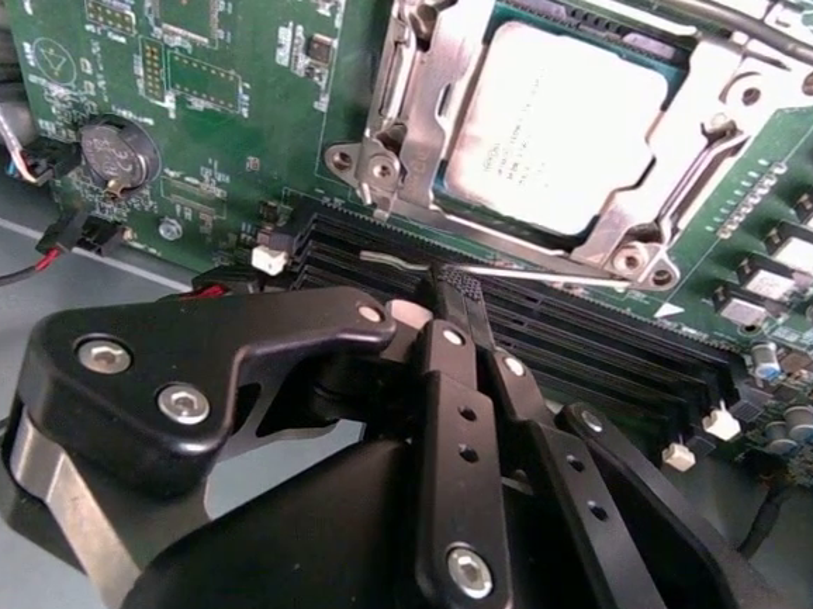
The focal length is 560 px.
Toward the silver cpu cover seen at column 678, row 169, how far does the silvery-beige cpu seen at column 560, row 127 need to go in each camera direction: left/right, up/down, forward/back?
Right: 2.8 cm, down: 0.9 cm and forward: 0.2 cm
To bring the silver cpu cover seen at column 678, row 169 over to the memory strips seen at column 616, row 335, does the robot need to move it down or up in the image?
Down
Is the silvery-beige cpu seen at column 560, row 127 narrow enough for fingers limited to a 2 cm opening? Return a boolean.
False
